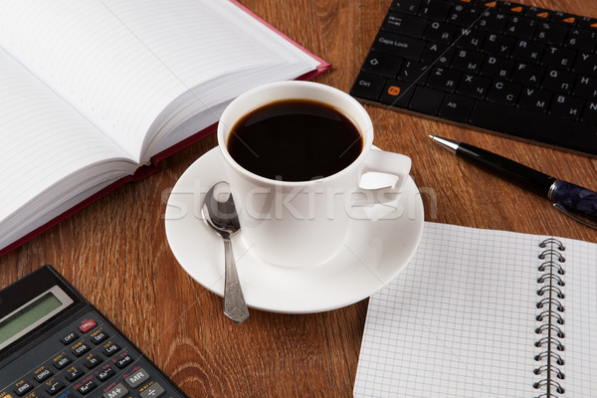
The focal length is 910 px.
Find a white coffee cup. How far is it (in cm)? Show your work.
Position in the image: (310, 201)
Edges: (283, 265), (326, 86)
Size in the image = sqrt((326 - 283)^2 + (265 - 86)^2) = 184 px
Actual size ≈ 9.4 cm
Distance from the camera = focal length * actual size / size in the image = 910 * 9.4 / 184 = 46.5 cm
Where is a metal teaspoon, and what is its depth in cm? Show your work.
Position in the image: (226, 230)
Edges: (215, 184), (239, 322)
Size in the image = sqrt((239 - 215)^2 + (322 - 184)^2) = 140 px
Actual size ≈ 7.6 cm
Distance from the camera = focal length * actual size / size in the image = 910 * 7.6 / 140 = 49.4 cm
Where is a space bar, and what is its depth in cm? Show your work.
Position in the image: (534, 126)
Edges: (472, 111), (596, 141)
Size in the image = sqrt((596 - 472)^2 + (141 - 111)^2) = 128 px
Actual size ≈ 7.8 cm
Distance from the camera = focal length * actual size / size in the image = 910 * 7.8 / 128 = 55.5 cm
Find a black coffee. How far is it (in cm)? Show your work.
Position in the image: (295, 140)
Edges: (227, 142), (362, 140)
Size in the image = sqrt((362 - 227)^2 + (142 - 140)^2) = 135 px
Actual size ≈ 7.0 cm
Distance from the camera = focal length * actual size / size in the image = 910 * 7.0 / 135 = 47.2 cm
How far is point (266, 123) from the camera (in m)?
0.48
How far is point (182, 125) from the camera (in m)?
0.55
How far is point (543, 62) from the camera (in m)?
0.58
